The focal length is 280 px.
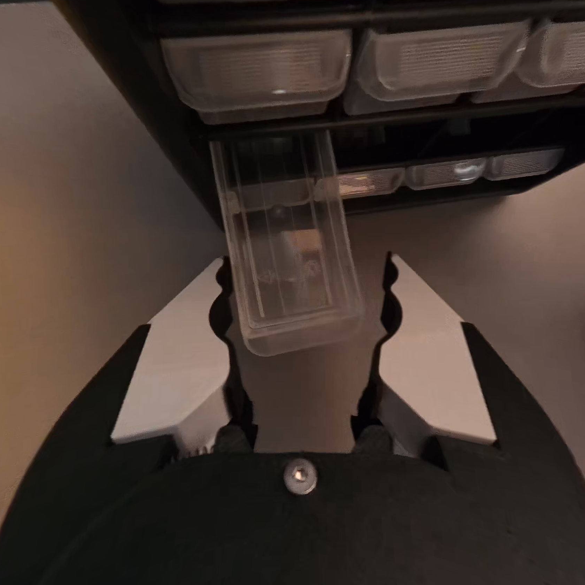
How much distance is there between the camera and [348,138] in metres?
0.16

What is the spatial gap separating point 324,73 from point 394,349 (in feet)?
0.29

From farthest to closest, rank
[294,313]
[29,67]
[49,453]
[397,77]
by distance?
[29,67] → [294,313] → [397,77] → [49,453]

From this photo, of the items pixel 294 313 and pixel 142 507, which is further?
pixel 294 313

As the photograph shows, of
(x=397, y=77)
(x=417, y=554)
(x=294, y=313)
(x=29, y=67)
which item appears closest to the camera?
(x=417, y=554)

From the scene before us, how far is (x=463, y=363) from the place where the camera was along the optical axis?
0.241ft

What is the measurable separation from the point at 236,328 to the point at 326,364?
7.6 cm

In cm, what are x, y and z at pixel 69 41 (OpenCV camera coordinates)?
(-18.1, -20.7, 23.4)

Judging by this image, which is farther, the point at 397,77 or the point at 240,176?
the point at 240,176

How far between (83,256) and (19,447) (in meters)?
0.14

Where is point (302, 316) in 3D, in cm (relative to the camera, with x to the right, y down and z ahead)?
(0.6, 1.1, 13.8)

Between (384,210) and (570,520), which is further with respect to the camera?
(384,210)

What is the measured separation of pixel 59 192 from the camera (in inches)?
8.89

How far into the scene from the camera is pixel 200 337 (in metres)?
0.09

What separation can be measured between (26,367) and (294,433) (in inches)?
7.84

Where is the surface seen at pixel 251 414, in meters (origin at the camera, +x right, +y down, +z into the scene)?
(-0.029, 0.091, 0.219)

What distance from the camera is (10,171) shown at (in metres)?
0.23

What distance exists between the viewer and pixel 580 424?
229 mm

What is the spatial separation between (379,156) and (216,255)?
139 millimetres

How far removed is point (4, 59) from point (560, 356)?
20.48 inches

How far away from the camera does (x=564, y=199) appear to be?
24.2cm

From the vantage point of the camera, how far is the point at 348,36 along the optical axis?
0.270 ft

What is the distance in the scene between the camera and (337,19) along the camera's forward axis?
0.252 feet
